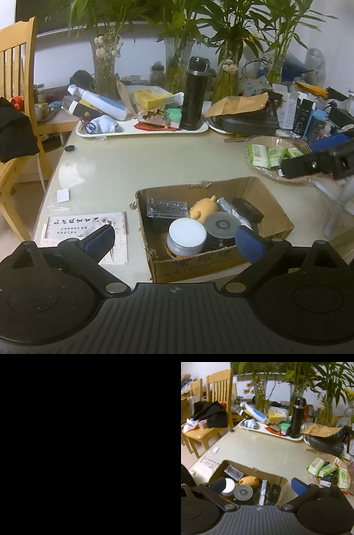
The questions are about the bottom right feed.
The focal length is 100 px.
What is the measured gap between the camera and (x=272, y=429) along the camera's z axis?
2.057 feet

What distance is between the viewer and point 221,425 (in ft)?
2.512

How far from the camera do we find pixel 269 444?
20.85 inches

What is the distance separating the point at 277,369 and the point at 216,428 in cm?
64.8

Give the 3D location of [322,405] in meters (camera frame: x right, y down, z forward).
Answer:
(0.287, -0.221, 0.420)

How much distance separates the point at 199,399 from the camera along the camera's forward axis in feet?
2.959

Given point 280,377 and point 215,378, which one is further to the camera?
point 280,377

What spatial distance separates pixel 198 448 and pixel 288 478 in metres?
1.249

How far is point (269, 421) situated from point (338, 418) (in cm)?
62.9

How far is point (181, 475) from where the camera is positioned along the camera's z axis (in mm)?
254

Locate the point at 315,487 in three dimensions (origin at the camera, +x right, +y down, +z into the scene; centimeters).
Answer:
(4.7, 3.6, 8.3)

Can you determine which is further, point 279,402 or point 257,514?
point 279,402

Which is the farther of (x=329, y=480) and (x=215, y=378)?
(x=215, y=378)

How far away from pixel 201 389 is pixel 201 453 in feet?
2.679

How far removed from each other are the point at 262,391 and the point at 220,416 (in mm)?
417

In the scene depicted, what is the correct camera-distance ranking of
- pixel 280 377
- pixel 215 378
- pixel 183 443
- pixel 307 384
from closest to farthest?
pixel 307 384
pixel 215 378
pixel 280 377
pixel 183 443

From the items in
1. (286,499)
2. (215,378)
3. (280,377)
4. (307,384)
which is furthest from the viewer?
(280,377)

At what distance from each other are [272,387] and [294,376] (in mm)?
720

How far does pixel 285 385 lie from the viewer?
3.206 feet

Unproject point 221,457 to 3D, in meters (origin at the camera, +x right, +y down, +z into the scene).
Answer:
(-0.222, 0.044, 0.447)

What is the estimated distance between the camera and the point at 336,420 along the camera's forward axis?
2.203ft

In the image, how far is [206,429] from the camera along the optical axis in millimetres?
692

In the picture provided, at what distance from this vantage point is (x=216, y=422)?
73.3cm
